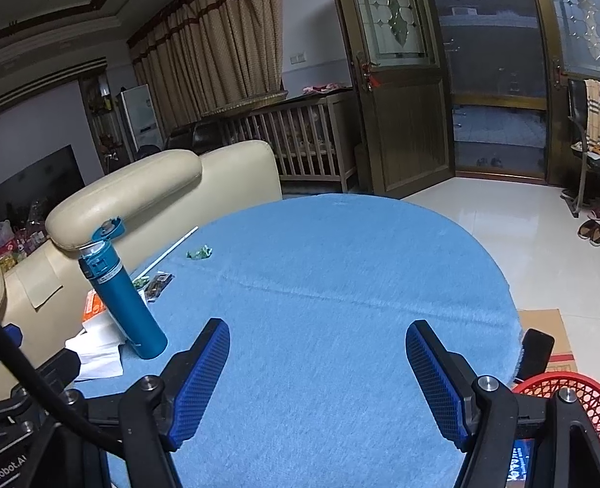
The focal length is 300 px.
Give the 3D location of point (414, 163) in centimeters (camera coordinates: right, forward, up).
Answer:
(93.1, 226.0, 66.0)

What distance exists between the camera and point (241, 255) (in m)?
0.714

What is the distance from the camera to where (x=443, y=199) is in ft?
7.081

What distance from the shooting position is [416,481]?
22.3 centimetres

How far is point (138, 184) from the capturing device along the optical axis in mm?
737

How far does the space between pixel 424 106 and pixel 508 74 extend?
942mm

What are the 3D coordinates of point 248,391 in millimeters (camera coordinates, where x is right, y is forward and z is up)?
(-73, 379, -206)

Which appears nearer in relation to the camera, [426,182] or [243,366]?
[243,366]

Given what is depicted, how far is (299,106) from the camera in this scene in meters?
2.218

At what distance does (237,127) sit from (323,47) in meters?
1.169

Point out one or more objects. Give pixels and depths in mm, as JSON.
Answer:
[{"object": "white straw", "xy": [168, 251], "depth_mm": 814}, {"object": "teal bottle", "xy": [122, 288], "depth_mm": 407}, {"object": "dark wrapper", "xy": [156, 282], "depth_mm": 679}]

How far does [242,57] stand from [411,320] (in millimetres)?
3334

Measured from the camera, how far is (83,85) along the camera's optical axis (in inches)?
113.30

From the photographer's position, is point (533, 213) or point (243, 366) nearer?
point (243, 366)

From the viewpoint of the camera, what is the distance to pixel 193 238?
858mm

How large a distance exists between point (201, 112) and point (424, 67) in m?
2.714

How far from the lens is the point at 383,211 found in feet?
2.539
